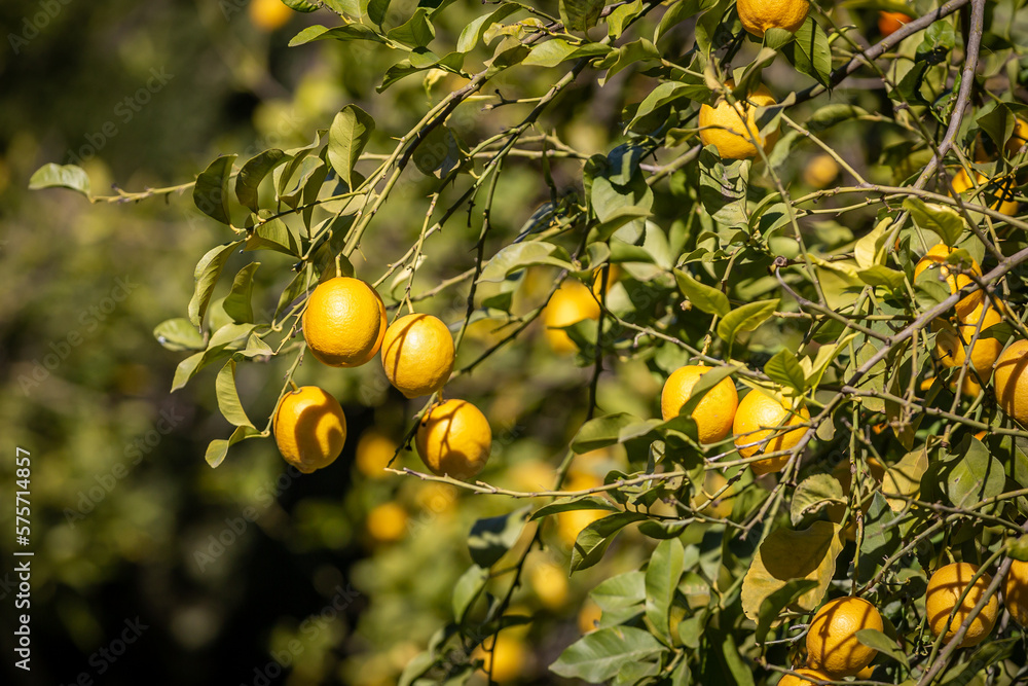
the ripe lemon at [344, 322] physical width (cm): 6.4
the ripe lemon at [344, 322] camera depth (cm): 72.2
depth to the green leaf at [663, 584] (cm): 78.7
